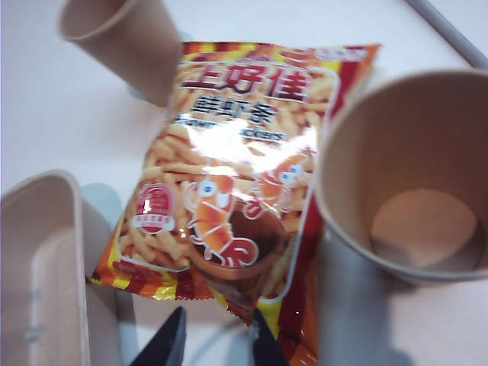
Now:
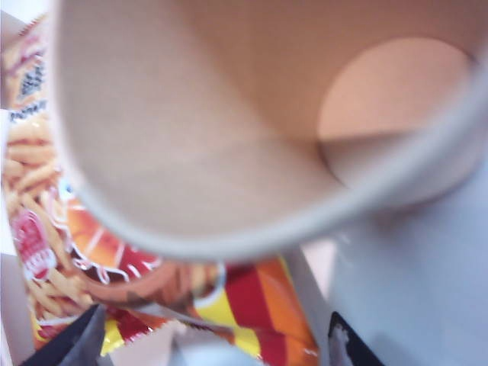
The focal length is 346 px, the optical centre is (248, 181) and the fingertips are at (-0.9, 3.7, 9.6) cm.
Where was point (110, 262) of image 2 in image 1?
[217, 249]
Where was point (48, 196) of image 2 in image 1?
[188, 185]
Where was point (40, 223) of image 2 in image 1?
[173, 198]
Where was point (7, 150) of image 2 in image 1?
[162, 136]
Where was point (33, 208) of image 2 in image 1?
[171, 186]
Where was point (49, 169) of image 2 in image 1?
[196, 169]
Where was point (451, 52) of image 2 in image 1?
[470, 218]
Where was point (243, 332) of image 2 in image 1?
[276, 328]
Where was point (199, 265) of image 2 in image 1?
[275, 278]
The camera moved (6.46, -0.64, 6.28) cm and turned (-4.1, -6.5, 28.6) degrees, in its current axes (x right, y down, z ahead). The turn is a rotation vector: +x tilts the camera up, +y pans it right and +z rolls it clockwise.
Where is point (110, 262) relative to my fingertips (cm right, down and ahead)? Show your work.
Match in image 1: (217, 249)
Lens distortion: small
Corrected for the turn = (217, 249) rotated by (4.1, 6.5, -28.6) degrees = (285, 222)
Shift in x = 285 − 110 = 175 px
Pixels from centre = 285 − 248 = 37 px
Depth = (focal length × move right − pixels from centre × move ahead) ÷ shift = (346 × 6.46 − 37 × 6.28) ÷ 175 = (2235.16 − 232.36) ÷ 175 = 2002.8 ÷ 175 = 11.4 cm
Right of the camera = (x − centre x) × depth ÷ focal length = (110 − 248) × 11.4 ÷ 346 = -4.5 cm
Down from the camera = (y − centre y) × depth ÷ focal length = (262 − 181) × 11.4 ÷ 346 = 2.7 cm
From the fingertips = (right, down, depth) − fingertips = (-4.5, 2.7, 11.4) − (-0.9, 3.7, 9.6) = (-3.6, -1.0, 1.8) cm
Between the fingers? no
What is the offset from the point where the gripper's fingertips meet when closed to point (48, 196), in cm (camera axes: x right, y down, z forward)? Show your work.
Match in image 1: (188, 185)
Lens distortion: small
Corrected for the turn = (188, 185) rotated by (4.1, 6.5, -28.6) degrees = (229, 180)
Shift in x = 229 − 48 = 181 px
Pixels from centre = 229 − 248 = -19 px
Depth = (focal length × move right − pixels from centre × move ahead) ÷ shift = (346 × 6.46 − (-19) × 6.28) ÷ 181 = (2235.16 − (-119.32)) ÷ 181 = 2354.48 ÷ 181 = 13.0 cm
Right of the camera = (x − centre x) × depth ÷ focal length = (48 − 248) × 13.0 ÷ 346 = -7.5 cm
Down from the camera = (y − centre y) × depth ÷ focal length = (196 − 181) × 13.0 ÷ 346 = 0.6 cm
From the fingertips = (right, down, depth) − fingertips = (-7.5, 0.6, 13.0) − (-0.9, 3.7, 9.6) = (-6.6, -3.1, 3.4) cm
Between the fingers? no
